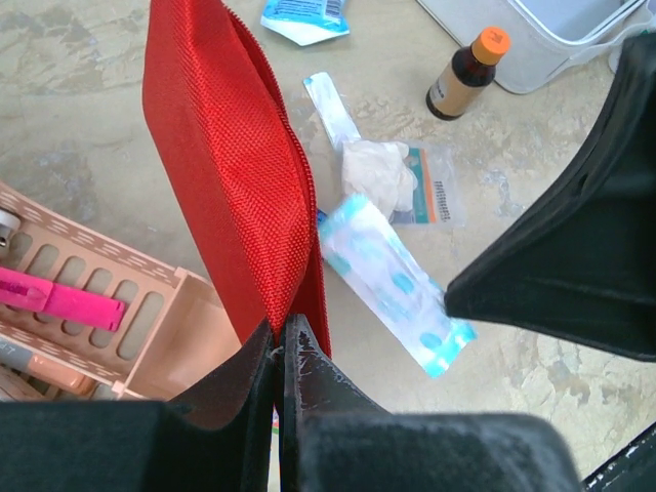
What's the z-distance of the point at 452,161 from the camera? Answer: The point at 452,161 is at a depth of 46.6 centimeters.
Based on this photo, what's the distance between the point at 59,174 and the point at 452,161? Answer: The segment joining the point at 59,174 and the point at 452,161 has a length of 37.6 centimeters.
How far back from the lens is the point at 476,126? Answer: The depth at the point at 476,126 is 48.6 centimeters.
Give me the range from the camera to the point at 59,174. Answer: Relative to the camera, the point at 59,174 sits at a depth of 37.4 centimeters.
the depth at the point at 302,156? Answer: By my estimate, the point at 302,156 is 14.4 centimeters from the camera.
Let me know the depth of the point at 448,260. Answer: The range from the camera to the point at 448,260 is 43.4 centimeters.
How far is the point at 197,392 from me, looking through this camera? Answer: Along the camera's viewing axis, the point at 197,392 is 8.4 centimeters out.
Work out how far the point at 29,41 is from the camera's viewpoint. Answer: The point at 29,41 is at a depth of 40.1 centimeters.
